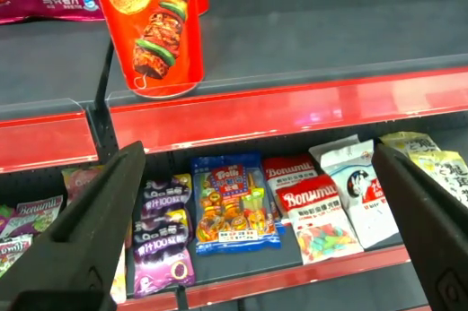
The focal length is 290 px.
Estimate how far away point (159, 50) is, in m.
0.197
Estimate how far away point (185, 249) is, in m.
0.567
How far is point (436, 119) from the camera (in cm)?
78.0
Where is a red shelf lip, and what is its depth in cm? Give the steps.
Position in the image: (10, 146)
Endpoints: (18, 119), (24, 169)
Size in pixels = √((24 − 18)² + (169 − 119)²) = 50 px
Real size ≈ 4.0 cm
Depth = focal length × real size ÷ size in pixels = 290 × 4.0 ÷ 50 = 23.2 cm
